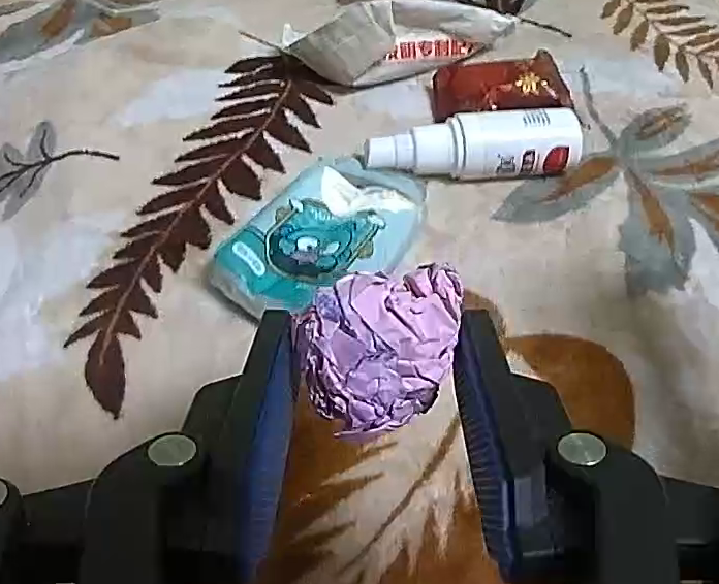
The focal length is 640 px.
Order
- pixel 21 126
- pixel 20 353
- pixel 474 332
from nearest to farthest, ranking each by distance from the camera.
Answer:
pixel 474 332, pixel 20 353, pixel 21 126

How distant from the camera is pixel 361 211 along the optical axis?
0.240 meters

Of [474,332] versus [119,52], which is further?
[119,52]

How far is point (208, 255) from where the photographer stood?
24.5cm

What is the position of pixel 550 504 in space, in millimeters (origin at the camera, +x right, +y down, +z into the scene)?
(25, 29, 79)

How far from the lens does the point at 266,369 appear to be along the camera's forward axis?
10.5cm

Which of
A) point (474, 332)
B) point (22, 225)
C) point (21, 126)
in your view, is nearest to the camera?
point (474, 332)

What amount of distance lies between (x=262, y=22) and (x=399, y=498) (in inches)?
11.76

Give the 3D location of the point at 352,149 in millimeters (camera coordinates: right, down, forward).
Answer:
(-3, -67, 292)

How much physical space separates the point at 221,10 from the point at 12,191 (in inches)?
7.35

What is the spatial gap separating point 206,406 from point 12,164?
0.757 feet

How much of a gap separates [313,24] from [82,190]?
19.1 cm

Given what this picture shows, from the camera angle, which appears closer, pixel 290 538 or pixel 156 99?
pixel 290 538

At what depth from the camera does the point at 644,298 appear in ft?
0.773

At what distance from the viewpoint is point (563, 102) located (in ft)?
0.945

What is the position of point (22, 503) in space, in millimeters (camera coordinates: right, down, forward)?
(-46, 31, 76)

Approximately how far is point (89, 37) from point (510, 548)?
0.377m

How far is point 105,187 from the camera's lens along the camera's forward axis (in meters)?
0.259

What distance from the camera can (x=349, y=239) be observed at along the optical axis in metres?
0.227

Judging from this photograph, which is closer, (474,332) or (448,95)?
(474,332)

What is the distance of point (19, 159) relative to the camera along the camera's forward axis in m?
0.268

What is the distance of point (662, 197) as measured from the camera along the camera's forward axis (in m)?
0.275

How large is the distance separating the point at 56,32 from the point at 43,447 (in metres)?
0.285
